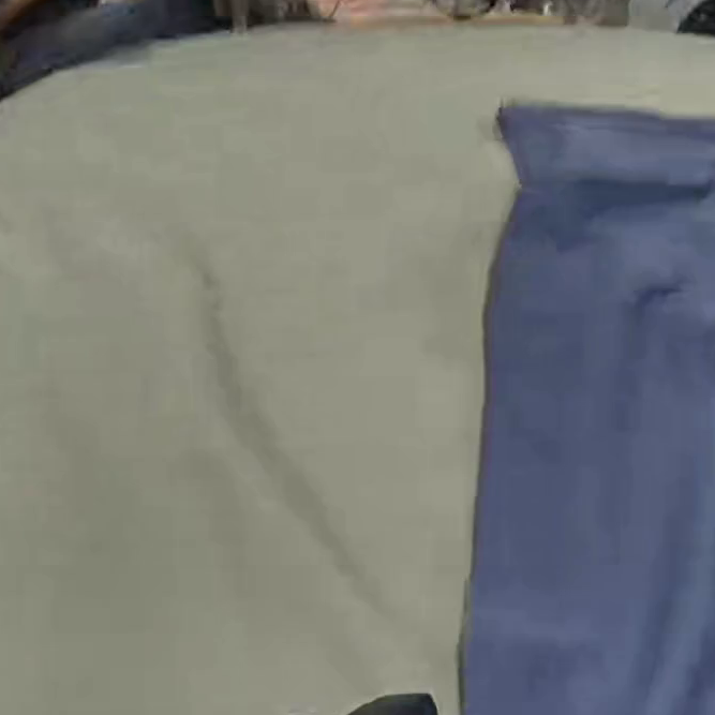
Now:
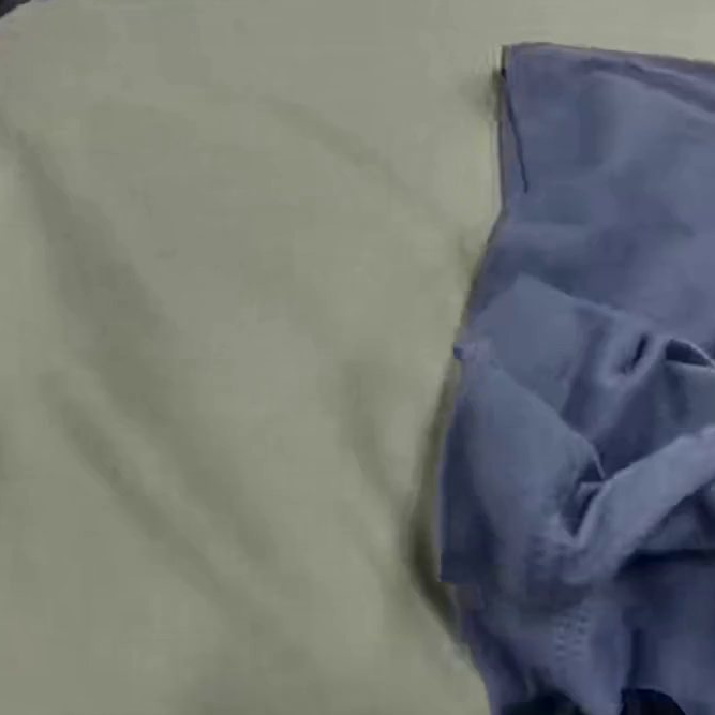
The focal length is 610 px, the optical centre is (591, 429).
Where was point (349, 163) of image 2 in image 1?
[429, 158]
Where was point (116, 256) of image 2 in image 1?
[300, 194]
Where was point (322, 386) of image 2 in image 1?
[453, 231]
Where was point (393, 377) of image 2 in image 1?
[487, 229]
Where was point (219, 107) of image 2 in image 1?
[323, 132]
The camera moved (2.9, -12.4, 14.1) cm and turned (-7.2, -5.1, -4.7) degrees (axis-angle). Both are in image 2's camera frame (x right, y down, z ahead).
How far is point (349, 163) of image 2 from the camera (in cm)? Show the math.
In image 1: (429, 158)
Lens distortion: too large to triangulate
Estimated depth ~ 18.5 cm
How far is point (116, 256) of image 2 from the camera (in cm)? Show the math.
In image 1: (300, 194)
Lens distortion: too large to triangulate
Estimated depth ~ 15.0 cm
